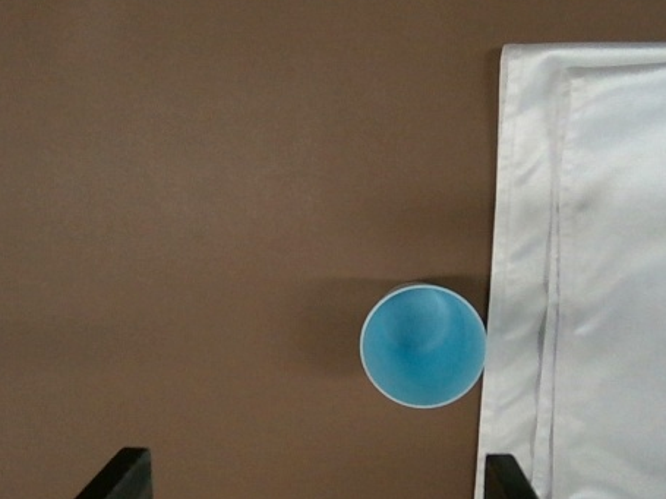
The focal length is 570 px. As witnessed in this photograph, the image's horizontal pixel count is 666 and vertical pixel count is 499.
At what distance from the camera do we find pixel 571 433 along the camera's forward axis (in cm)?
41.9

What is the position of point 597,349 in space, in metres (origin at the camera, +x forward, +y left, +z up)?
(0.412, -0.198, -0.074)

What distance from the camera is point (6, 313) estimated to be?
0.444 m

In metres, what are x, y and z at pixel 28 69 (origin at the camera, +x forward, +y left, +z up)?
(0.428, 0.224, 0.133)

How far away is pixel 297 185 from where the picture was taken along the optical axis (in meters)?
0.421

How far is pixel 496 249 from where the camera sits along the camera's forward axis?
41.3 cm

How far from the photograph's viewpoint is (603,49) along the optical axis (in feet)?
1.291

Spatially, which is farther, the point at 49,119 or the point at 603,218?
the point at 49,119

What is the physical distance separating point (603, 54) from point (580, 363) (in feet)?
0.733

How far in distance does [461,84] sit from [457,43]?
0.029 meters

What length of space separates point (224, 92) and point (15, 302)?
22.8 centimetres

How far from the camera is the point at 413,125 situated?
0.412 meters

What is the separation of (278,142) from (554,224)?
0.687 feet

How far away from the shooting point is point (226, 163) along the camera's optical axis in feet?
1.389

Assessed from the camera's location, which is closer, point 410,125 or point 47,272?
point 410,125

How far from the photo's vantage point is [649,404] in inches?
16.26

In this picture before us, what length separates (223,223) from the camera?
427 mm

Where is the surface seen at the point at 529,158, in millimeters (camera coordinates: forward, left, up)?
(405, -141, 65)

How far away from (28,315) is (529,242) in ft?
1.260

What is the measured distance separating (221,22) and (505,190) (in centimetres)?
23.9

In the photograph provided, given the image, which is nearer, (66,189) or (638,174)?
(638,174)
